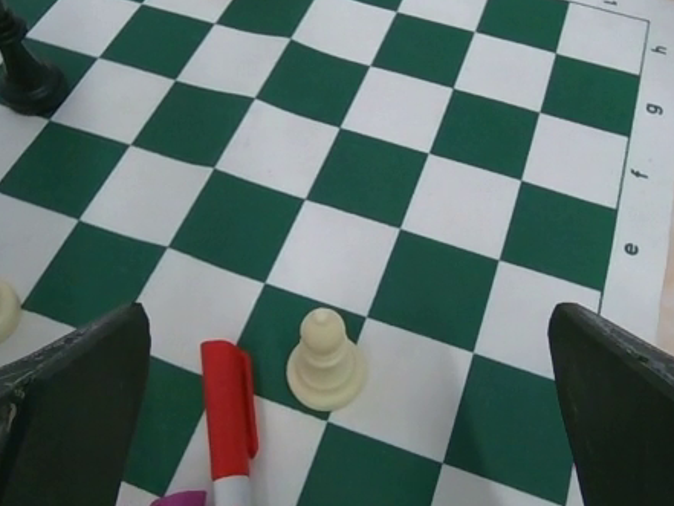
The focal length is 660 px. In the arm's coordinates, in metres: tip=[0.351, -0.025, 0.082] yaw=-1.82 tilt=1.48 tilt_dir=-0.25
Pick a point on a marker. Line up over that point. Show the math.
Marker: pixel (228, 369)
Where the gripper would land: (353, 420)
Offset right in the picture: about -0.038 m
Offset up in the picture: about 0.012 m
Picture right, in the arm's axes = (cos(yaw), sin(yaw)) = (cos(-1.82), sin(-1.82)) = (-0.247, -0.969)
Picture up, in the arm's axes = (-sin(yaw), cos(yaw)) = (0.969, -0.247)
Move = offset right * picture right + offset up * picture up = -0.038 * (-0.247, -0.969) + 0.012 * (0.969, -0.247) = (0.021, 0.034) m
Goal = tip + move = (0.351, -0.025) + (0.021, 0.034) = (0.372, 0.009) m
Length of the move = sqrt(0.021^2 + 0.034^2) = 0.040 m
Lined up before the move (within 0.02 m)? 0.040 >= 0.02, so no
